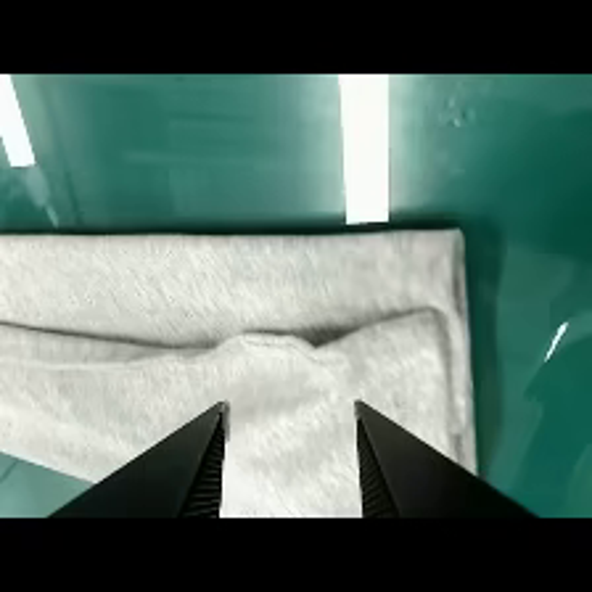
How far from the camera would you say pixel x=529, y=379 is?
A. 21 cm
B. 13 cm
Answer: A
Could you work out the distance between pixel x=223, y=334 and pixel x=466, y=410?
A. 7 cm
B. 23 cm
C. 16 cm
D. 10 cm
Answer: D
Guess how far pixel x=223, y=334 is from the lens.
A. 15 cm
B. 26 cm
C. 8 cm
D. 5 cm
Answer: B
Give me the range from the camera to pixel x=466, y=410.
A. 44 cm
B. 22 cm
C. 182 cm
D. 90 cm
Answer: B
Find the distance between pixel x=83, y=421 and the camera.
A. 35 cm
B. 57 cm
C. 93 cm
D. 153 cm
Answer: A
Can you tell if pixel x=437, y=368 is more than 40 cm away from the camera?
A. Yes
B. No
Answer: B
